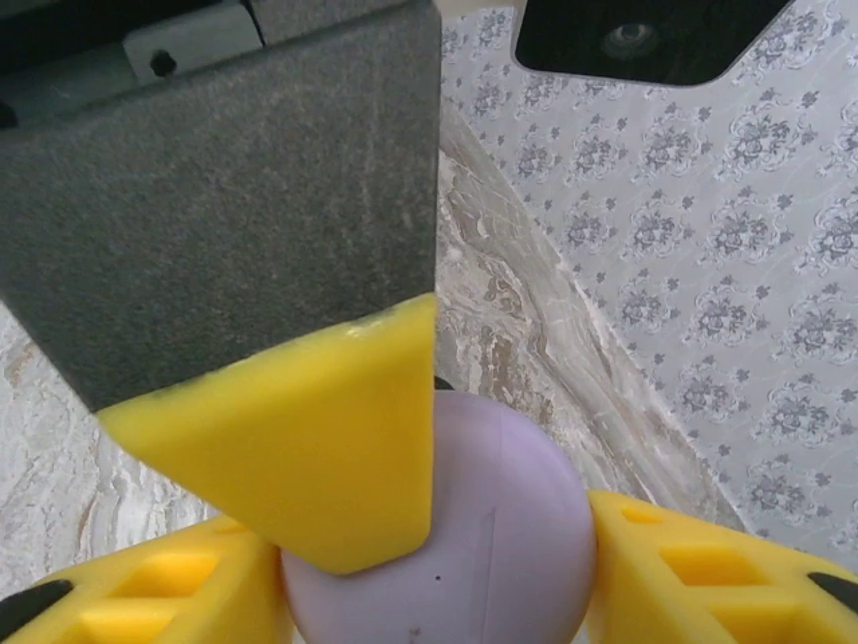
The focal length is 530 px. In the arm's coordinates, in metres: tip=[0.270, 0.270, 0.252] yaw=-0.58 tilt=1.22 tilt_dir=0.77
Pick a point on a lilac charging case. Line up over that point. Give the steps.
Lilac charging case: at (504, 564)
Spot straight below the gripper: (436, 520)
Offset right in the image ≈ -0.001 m
Offset up in the image ≈ -0.013 m
Image right, in the arm's axes = (cos(yaw), sin(yaw)) = (cos(-0.58), sin(-0.58)) = (0.836, -0.548)
Image up, in the arm's axes = (-sin(yaw), cos(yaw)) = (0.548, 0.836)
Move = offset right · image right + offset up · image up = -0.001 · (0.836, -0.548) + (-0.013) · (0.548, 0.836) = (-0.008, -0.010) m
New position = tip + move = (0.270, 0.270) + (-0.008, -0.010) = (0.262, 0.260) m
Distance to move = √((-0.008)² + (-0.010)²) = 0.013 m
Lined up to begin with (within 0.02 m)? 0.013 < 0.02, so yes
